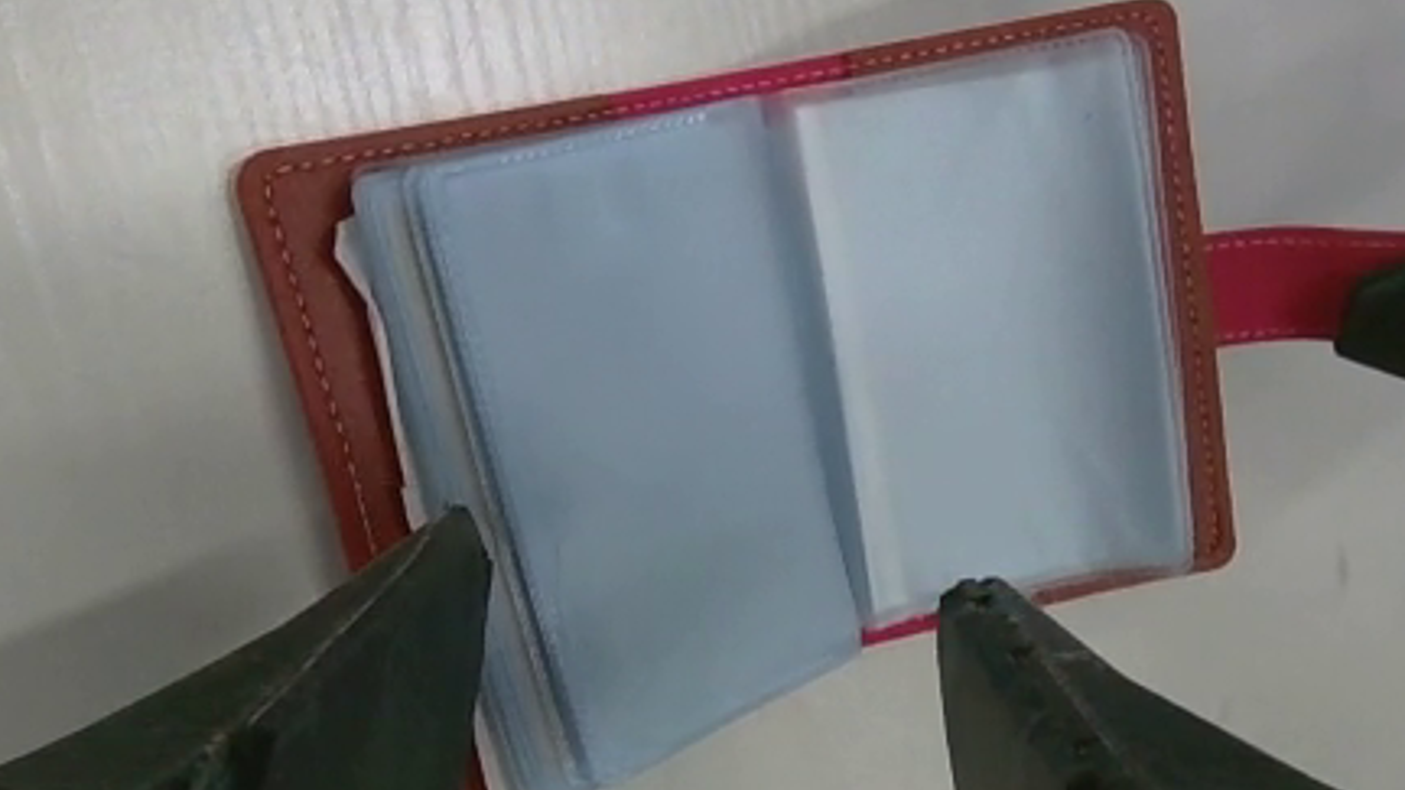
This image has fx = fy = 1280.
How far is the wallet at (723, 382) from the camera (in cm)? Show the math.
True size ≈ 14.9 cm
Endpoints: (334, 502), (1202, 237)
Size in pixels = √((1202 - 334)² + (502 - 237)²) = 908 px
Distance = focal length · true size / size in pixels = 1280 · 14.9 / 908 = 21.0 cm
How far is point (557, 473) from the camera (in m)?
0.185
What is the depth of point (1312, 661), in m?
0.333
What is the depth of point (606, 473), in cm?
18.9
